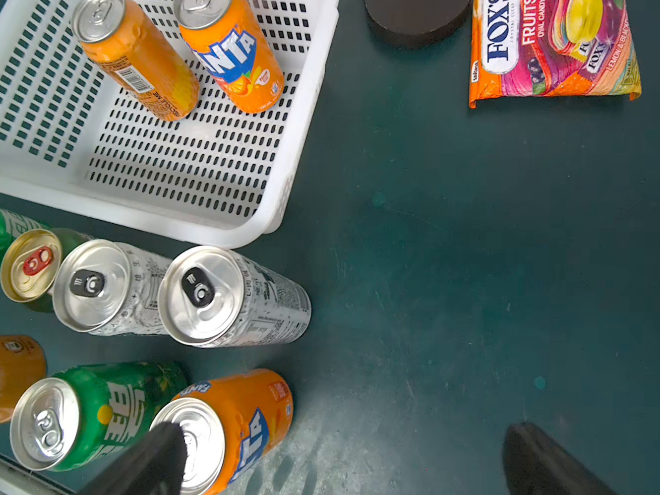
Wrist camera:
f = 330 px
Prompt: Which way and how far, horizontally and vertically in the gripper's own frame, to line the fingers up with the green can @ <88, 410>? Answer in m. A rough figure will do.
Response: 0.17 m to the left / 0.10 m down

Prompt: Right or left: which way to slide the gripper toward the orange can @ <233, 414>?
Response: left

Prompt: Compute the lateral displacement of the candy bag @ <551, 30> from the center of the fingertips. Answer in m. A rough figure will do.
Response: 0.21 m to the right

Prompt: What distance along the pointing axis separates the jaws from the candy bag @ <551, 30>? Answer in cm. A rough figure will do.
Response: 32 cm

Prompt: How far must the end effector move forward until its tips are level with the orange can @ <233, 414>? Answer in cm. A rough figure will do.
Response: 9 cm

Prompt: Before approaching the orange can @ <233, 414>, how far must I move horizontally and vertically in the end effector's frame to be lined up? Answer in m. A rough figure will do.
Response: 0.07 m to the left / 0.10 m down

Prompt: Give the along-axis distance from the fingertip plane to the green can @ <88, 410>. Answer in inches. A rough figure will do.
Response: 4 in

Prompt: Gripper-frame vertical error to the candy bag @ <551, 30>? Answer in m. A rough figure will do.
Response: 0.13 m up

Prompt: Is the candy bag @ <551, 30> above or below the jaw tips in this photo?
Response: above

